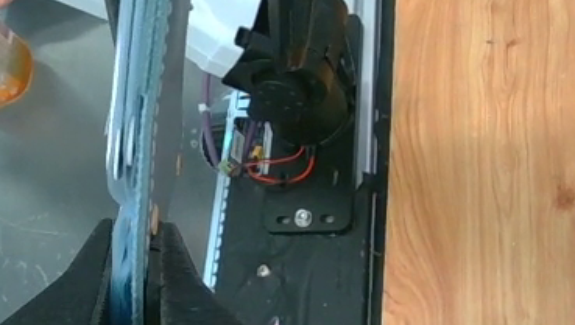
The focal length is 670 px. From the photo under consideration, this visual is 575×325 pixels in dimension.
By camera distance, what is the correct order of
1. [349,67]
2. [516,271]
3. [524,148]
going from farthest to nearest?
[349,67], [524,148], [516,271]

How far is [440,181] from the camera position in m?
0.51

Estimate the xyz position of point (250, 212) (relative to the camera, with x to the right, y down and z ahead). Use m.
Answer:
(-0.032, 0.040, 0.548)

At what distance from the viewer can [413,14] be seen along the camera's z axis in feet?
1.92

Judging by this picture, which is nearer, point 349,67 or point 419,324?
point 419,324

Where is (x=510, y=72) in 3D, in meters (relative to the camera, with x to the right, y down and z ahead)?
(0.161, -0.067, 0.531)

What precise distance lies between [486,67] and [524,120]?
2.12 inches

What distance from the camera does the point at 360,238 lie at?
0.51 meters

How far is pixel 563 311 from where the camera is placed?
0.45 m

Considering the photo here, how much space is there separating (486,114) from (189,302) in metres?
0.46

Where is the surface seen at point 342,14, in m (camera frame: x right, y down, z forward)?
(0.036, -0.104, 0.483)

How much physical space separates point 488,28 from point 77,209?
0.39 m

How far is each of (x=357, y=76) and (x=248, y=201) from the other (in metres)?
0.14

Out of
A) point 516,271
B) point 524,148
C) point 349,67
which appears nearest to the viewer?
point 516,271

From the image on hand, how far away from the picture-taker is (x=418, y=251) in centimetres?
49.3

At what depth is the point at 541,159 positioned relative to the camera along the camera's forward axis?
0.49 meters

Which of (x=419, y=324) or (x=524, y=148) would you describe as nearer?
(x=419, y=324)

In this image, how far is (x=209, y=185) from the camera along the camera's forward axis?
574 mm

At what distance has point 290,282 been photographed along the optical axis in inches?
20.09

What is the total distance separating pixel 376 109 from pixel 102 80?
0.29m

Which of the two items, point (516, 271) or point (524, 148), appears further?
point (524, 148)

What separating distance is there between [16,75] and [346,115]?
1.238ft

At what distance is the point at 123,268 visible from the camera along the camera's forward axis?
0.11 metres
